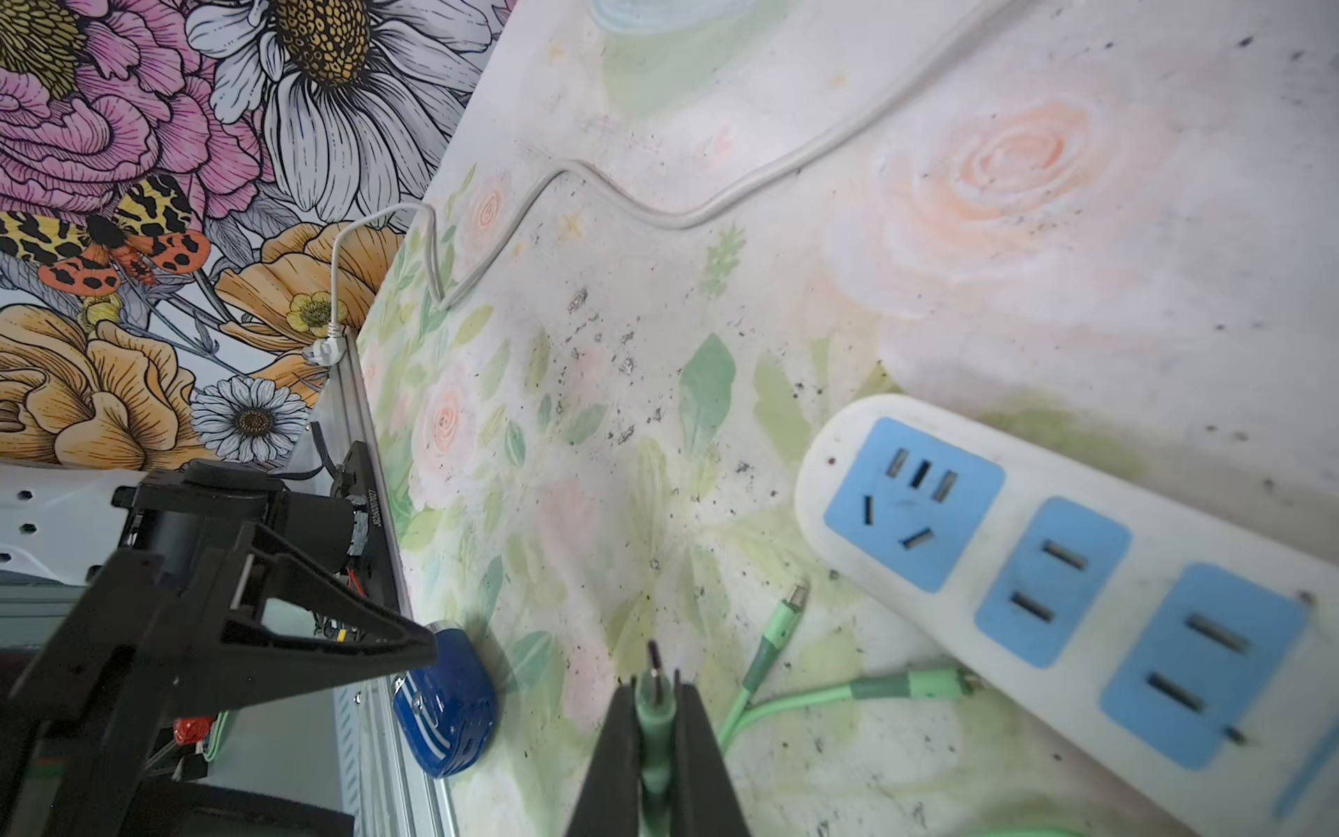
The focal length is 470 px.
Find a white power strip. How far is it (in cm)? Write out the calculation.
Location: (1155, 626)
Endpoints: (1040, 717), (1133, 486)
Apparent size = √((1133 − 1040)² + (717 − 486)²) = 249 px
Physical size ≈ 5.1 cm
Depth = focal length × physical size ÷ apparent size = 470 × 5.1 ÷ 249 = 9.6 cm
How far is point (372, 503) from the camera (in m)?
0.42
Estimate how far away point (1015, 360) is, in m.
0.14
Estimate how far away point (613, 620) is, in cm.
22.1
